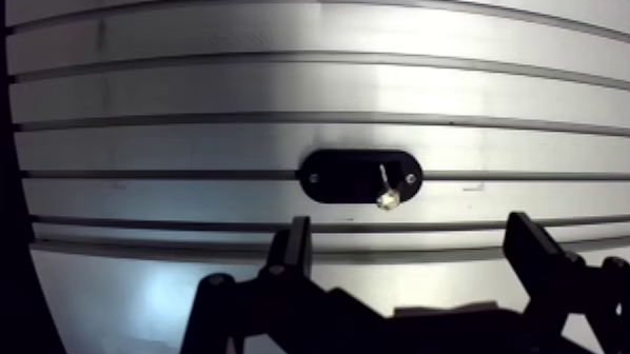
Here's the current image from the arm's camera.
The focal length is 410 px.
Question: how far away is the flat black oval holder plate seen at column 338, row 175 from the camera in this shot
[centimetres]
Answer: about 33.7 centimetres

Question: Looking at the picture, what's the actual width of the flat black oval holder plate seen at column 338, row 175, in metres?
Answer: about 0.045 metres

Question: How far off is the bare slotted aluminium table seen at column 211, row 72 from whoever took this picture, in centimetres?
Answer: about 31.5 centimetres

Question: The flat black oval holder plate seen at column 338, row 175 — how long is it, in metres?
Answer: about 0.108 metres

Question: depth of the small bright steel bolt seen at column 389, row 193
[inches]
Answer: about 11.9 inches

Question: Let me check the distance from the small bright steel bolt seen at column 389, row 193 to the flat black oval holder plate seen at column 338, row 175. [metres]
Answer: about 0.053 metres

